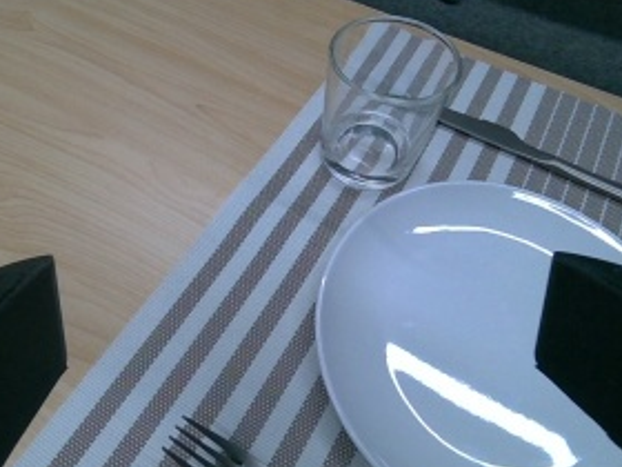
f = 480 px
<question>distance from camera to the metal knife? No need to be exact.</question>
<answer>Its depth is about 35 centimeters.</answer>
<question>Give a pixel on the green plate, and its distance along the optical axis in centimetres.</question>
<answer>The camera can't see the green plate from here.</answer>
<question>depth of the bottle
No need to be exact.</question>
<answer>I don't see a bottle.</answer>
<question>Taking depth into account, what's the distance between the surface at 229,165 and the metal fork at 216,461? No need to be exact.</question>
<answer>Approximately 19 centimeters.</answer>
